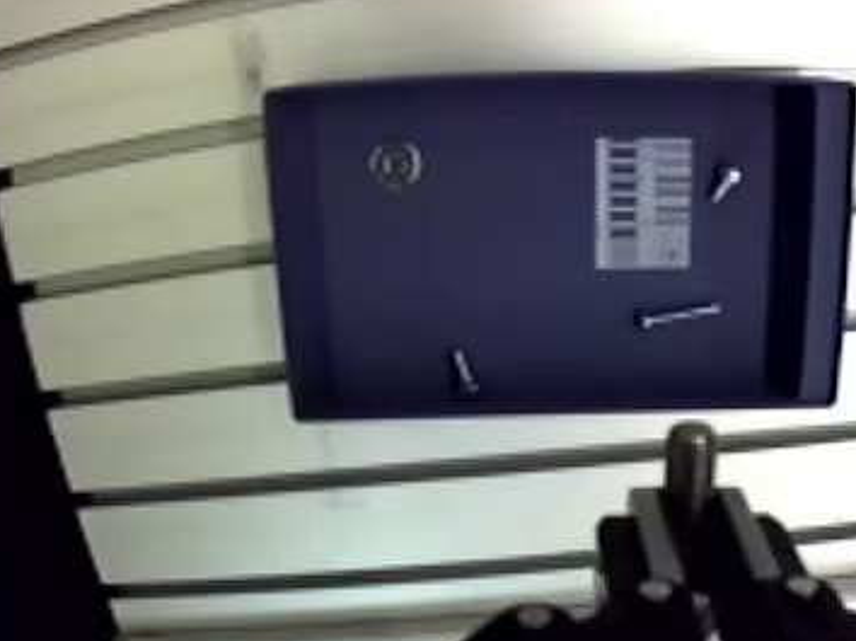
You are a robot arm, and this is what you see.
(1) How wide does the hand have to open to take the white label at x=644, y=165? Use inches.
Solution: That'd be about 1.4 in.
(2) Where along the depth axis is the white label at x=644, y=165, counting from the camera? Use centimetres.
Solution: That's 33.2 cm.
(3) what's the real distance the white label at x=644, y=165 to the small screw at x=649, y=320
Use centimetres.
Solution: About 5.9 cm.
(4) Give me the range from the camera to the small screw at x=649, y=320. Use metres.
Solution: It's roughly 0.352 m from the lens.
